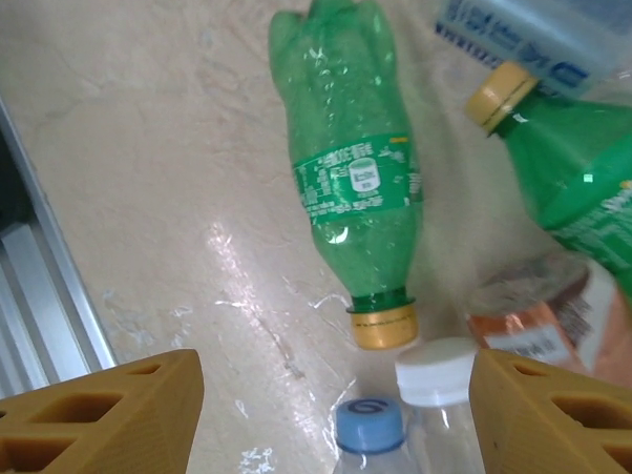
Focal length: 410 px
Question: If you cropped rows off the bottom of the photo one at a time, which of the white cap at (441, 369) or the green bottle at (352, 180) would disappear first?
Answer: the white cap

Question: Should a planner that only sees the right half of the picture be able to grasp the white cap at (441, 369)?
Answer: yes

